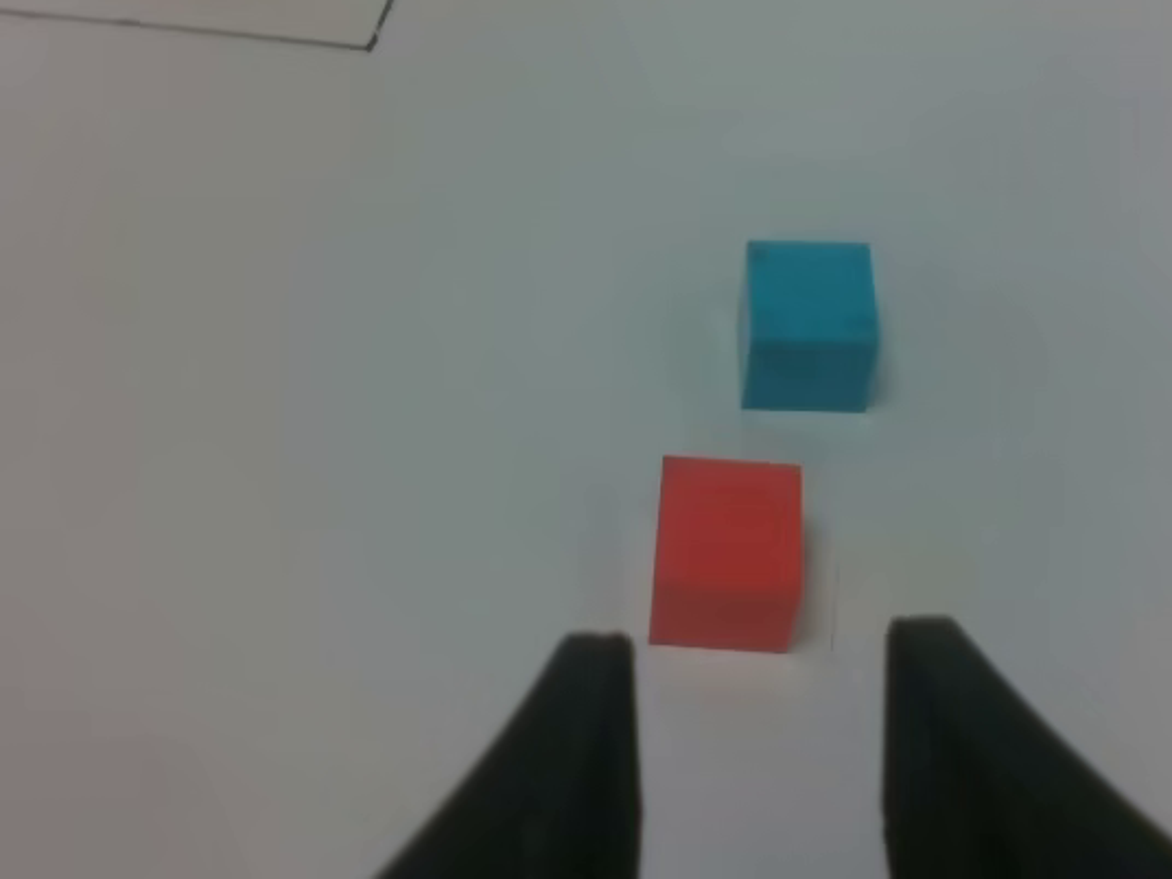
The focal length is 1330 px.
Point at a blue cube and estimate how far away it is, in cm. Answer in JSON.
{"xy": [810, 324], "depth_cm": 41.0}
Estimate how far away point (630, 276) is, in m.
0.470
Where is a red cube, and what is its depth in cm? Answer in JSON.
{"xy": [727, 554], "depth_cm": 36.2}
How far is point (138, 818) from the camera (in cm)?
34.2
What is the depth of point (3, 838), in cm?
33.6
